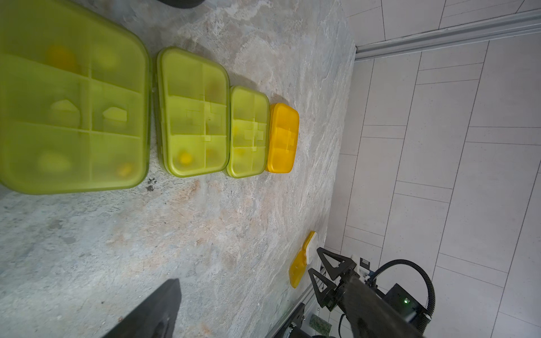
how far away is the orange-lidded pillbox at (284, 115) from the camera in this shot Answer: 0.269 metres
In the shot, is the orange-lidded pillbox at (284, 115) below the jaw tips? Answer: No
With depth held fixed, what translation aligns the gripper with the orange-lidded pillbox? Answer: Right: 0.031 metres, then up: 0.040 metres
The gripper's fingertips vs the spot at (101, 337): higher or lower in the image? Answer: Higher
